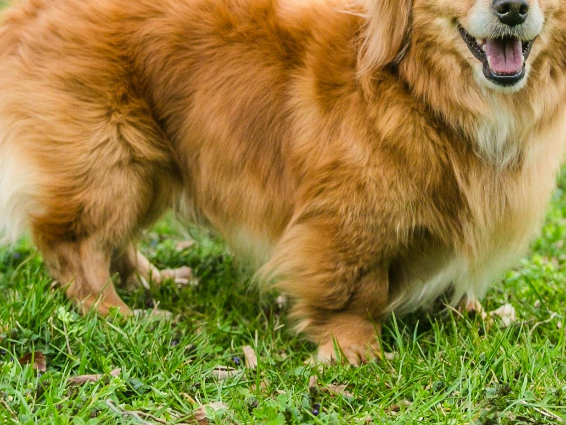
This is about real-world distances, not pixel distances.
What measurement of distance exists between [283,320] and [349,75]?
36.5 inches

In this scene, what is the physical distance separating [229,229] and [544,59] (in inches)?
49.3

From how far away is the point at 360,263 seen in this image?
3256mm

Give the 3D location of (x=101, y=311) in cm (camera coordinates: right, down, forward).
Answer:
(-63, 34, 343)

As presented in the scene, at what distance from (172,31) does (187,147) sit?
41cm

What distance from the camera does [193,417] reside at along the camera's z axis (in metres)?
2.91

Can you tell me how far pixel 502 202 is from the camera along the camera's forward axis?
127 inches

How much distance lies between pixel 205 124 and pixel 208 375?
874 mm

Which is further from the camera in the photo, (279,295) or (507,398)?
(279,295)

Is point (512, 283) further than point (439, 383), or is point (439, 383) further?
point (512, 283)

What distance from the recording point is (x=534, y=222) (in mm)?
3331

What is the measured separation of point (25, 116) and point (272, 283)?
3.40ft

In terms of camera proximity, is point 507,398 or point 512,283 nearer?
point 507,398

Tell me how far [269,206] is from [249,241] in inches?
7.7

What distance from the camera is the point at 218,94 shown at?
11.1ft

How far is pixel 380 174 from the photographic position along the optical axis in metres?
3.14

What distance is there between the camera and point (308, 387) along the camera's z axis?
3.06 metres

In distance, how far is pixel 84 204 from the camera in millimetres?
3454

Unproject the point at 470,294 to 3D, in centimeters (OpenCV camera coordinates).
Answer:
(65, 28, 341)

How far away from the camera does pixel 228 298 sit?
368 cm

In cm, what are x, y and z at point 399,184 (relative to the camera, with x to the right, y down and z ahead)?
(37, -9, 315)
